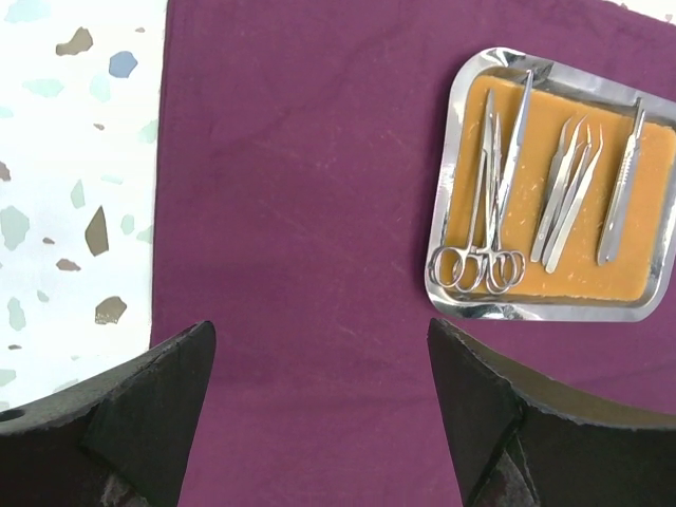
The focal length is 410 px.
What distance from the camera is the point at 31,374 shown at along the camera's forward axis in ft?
0.734

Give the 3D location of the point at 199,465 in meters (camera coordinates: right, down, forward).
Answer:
(-0.094, 0.135, 0.263)

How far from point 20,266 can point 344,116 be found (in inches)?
7.82

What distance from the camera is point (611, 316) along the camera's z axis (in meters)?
0.359

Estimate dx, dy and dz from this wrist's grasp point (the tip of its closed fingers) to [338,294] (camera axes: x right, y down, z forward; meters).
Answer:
(0.004, 0.001, 0.127)

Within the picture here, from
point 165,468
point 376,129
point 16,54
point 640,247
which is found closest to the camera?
point 165,468

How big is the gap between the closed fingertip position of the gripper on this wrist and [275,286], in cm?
11.7

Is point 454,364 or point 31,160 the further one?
point 31,160

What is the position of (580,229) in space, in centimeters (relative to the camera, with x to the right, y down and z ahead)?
(19.6, -2.2, 34.0)

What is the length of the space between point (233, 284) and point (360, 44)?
6.56 inches

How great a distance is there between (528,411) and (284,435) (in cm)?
24.0

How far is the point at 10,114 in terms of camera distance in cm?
20.2

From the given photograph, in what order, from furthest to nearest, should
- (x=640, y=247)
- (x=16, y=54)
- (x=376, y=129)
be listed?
(x=640, y=247)
(x=376, y=129)
(x=16, y=54)

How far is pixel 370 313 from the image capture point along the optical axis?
0.285m

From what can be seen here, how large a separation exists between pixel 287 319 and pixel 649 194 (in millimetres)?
344

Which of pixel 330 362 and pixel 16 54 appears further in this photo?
pixel 330 362

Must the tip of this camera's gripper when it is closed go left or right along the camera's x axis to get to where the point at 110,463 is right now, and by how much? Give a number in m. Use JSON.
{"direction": "left", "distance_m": 0.038}

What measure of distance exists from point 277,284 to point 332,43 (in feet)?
0.494

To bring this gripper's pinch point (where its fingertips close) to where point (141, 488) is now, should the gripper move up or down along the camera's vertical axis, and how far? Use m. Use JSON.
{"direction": "down", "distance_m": 0.027}

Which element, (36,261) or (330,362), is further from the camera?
(330,362)

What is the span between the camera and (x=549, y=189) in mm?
316

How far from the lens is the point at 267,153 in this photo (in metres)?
0.246

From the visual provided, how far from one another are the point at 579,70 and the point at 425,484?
0.347 m

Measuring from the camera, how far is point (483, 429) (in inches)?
3.70

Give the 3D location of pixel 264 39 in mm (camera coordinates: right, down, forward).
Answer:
(-46, -124, 234)

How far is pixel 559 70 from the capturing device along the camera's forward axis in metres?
0.302

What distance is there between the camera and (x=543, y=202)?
0.317 metres
